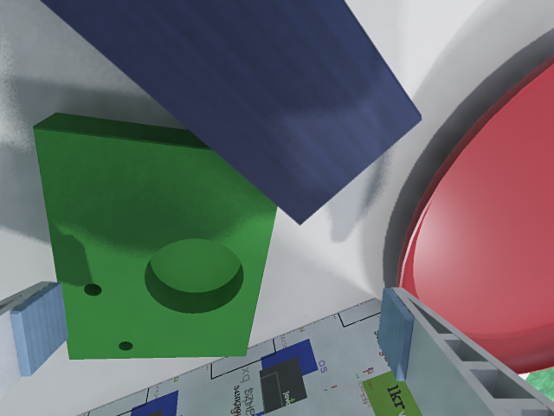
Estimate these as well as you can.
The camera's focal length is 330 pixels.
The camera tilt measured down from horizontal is 59°.
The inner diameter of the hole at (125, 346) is 0.6cm.
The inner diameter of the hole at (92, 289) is 0.6cm.
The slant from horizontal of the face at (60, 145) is 0°.
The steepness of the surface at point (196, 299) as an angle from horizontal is 90°.
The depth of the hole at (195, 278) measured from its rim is 1.2cm.
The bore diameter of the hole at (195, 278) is 3.6cm.
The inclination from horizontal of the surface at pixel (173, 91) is 0°.
